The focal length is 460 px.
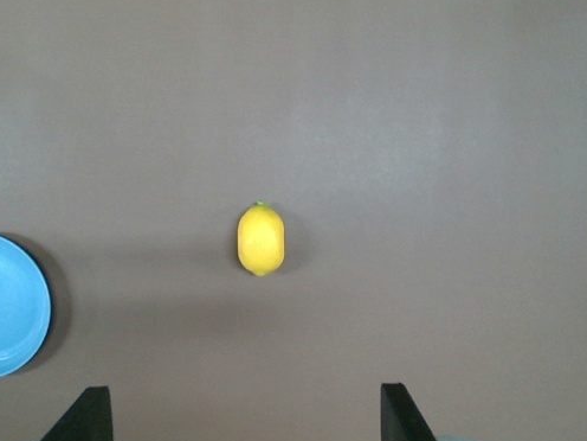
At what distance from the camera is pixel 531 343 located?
0.601 m

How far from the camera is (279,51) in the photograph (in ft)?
1.923

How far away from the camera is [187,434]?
0.607m

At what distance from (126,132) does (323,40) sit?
11.07 inches

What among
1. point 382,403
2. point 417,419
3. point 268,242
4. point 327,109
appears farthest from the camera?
point 327,109

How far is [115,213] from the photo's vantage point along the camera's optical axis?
0.595m

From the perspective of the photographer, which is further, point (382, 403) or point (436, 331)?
point (436, 331)

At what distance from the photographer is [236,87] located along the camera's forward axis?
1.930 ft

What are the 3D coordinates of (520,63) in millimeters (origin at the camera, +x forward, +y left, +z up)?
(587, -286, 198)

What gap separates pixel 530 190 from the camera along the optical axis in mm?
593

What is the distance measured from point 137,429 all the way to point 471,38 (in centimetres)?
67.3

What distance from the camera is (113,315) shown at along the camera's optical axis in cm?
60.1

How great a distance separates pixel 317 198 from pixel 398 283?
152 mm

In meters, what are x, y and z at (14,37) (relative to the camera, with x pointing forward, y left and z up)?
(0.586, 0.367, 0.241)

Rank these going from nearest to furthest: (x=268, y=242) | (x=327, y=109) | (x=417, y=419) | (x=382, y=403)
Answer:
(x=417, y=419) → (x=382, y=403) → (x=268, y=242) → (x=327, y=109)

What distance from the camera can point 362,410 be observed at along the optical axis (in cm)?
60.5

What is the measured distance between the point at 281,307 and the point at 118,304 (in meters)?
0.216

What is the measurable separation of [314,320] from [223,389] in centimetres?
15.3

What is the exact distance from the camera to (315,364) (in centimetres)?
60.3

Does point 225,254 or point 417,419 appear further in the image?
point 225,254

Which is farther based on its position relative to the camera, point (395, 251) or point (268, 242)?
point (395, 251)

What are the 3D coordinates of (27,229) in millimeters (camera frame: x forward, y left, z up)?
(596, 355, -12)

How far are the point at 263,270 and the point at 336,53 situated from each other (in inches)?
11.40
